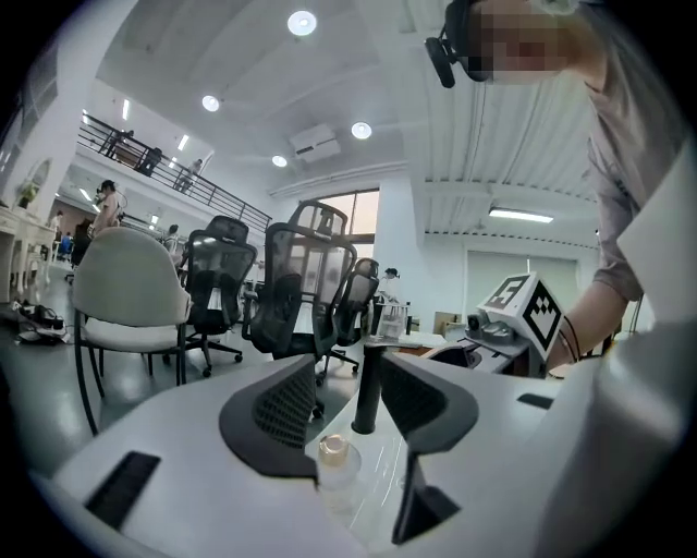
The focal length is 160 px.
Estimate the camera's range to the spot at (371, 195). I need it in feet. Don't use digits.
Seventeen feet.
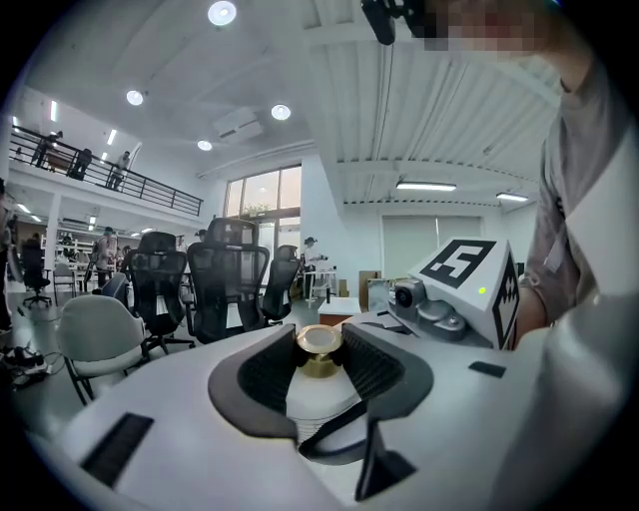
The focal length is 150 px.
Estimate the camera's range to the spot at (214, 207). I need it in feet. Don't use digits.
Seventeen feet.
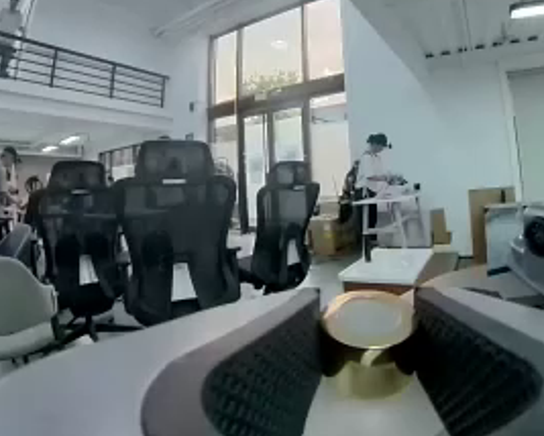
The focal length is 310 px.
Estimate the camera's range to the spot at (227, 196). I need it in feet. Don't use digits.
Five feet.
